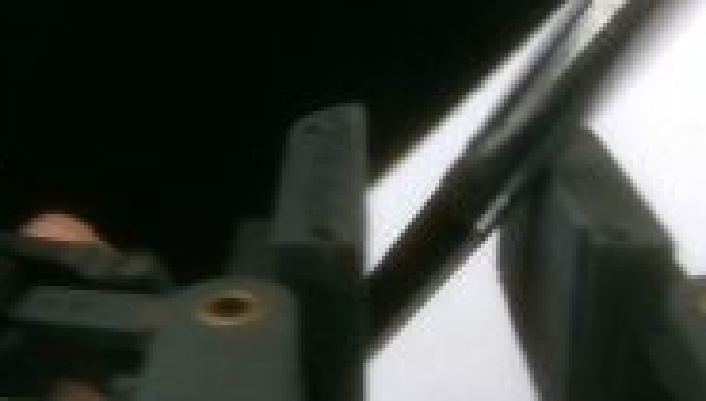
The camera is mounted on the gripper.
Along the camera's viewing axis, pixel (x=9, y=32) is 806 millimetres out.
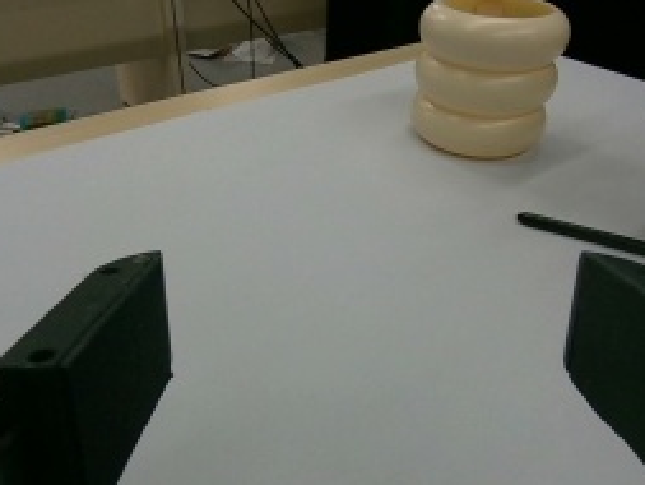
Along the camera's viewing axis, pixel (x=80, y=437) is 67 millimetres out.
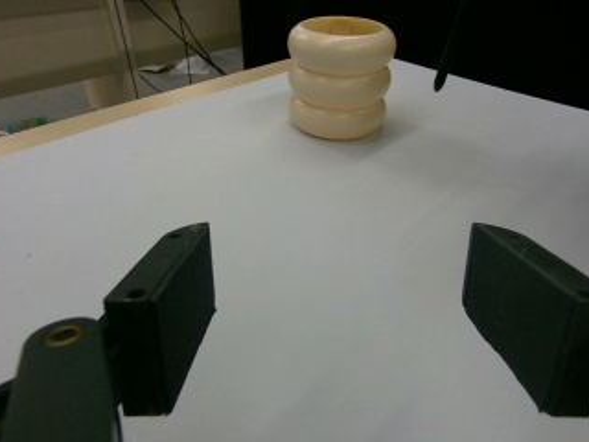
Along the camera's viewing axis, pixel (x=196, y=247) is 89 millimetres out.
